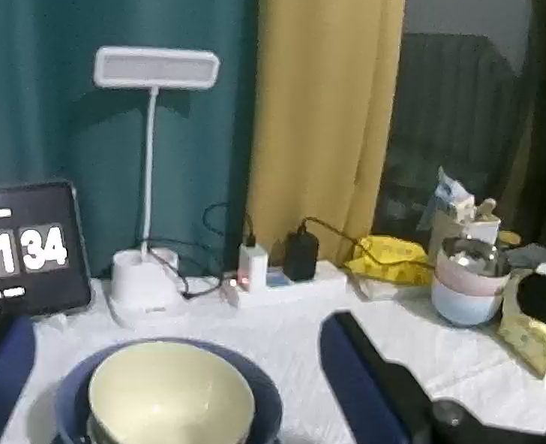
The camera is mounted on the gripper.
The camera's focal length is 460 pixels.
Which is further off, the spot at <352, 95> or the spot at <525, 54>?

The spot at <525, 54>

In terms of distance to the camera, which is greater: the spot at <519, 257> or the spot at <280, 113>?

The spot at <519, 257>

Out of the spot at <273, 421> and the spot at <115, 149>, which one is the farther away?

The spot at <115, 149>

How far is the spot at <107, 382> from me, looking through this camera (centimetres)? A rough figure will do.

31 cm

Tell me the distance between the spot at <352, 95> and the spot at <525, 54>. Report lengths in centimetres. A rough figure will do.

106 cm

